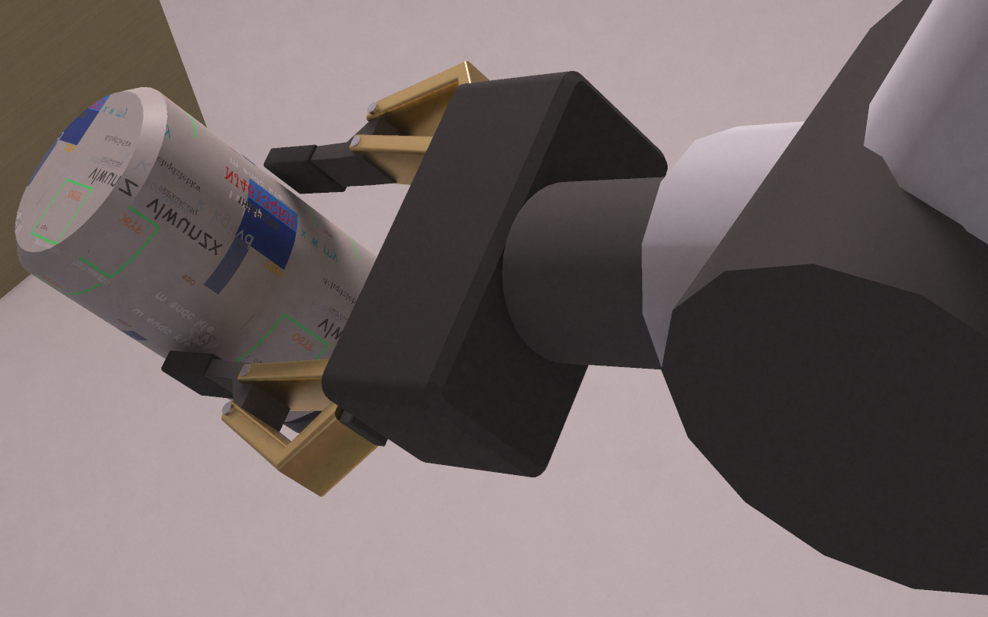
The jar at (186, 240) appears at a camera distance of 600 mm.
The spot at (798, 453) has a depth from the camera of 400 mm.
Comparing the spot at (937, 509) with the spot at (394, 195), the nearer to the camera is the spot at (937, 509).
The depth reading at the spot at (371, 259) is 673 mm.
